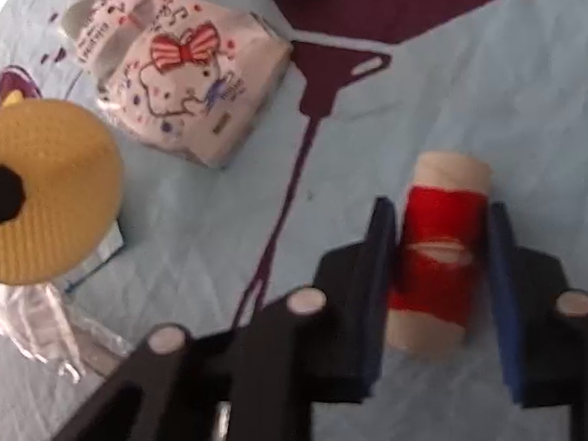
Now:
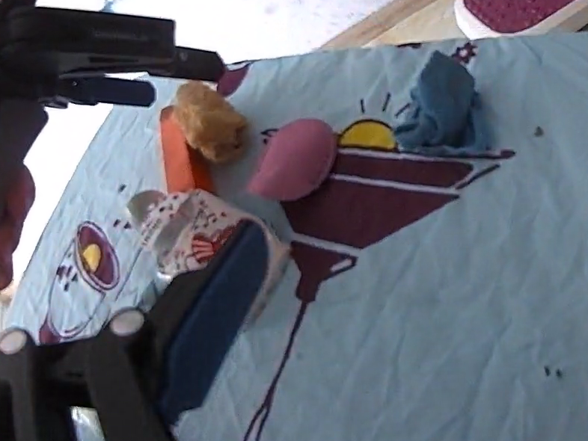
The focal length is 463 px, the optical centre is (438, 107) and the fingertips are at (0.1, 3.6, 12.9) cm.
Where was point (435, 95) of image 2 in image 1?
out of view
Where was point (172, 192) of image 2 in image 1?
out of view
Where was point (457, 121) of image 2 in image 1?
out of view
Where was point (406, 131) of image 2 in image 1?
out of view
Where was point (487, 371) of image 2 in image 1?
out of view
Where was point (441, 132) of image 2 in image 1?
out of view
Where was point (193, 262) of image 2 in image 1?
[151, 74]
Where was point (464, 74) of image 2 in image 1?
out of view
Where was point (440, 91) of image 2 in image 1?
out of view
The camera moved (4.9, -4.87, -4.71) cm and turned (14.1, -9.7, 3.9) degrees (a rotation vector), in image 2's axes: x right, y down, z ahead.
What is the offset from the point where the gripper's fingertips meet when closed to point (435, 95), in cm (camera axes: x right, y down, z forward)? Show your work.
Match in image 1: out of view, so can't triangulate
Depth by eye ≈ 21.8 cm
Right of the camera = (x - centre x) * depth / focal length = (435 - 438) * 21.8 / 463 = -0.1 cm
Down from the camera = (y - centre y) * depth / focal length = (95 - 107) * 21.8 / 463 = -0.6 cm
Offset = (right, down, depth) - fingertips = (-0.1, -0.6, 21.8) - (0.1, 3.6, 12.9) = (-0.2, -4.2, 8.9) cm
Between the fingers? no
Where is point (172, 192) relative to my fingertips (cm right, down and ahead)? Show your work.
Match in image 1: out of view, so can't triangulate
Depth by eye ≈ 24.7 cm
Right of the camera ≈ -16.4 cm
Down from the camera ≈ 5.2 cm
Offset = (right, down, depth) - fingertips = (-16.4, 5.2, 24.7) - (0.1, 3.6, 12.9) = (-16.5, 1.6, 11.8) cm
Between the fingers? no
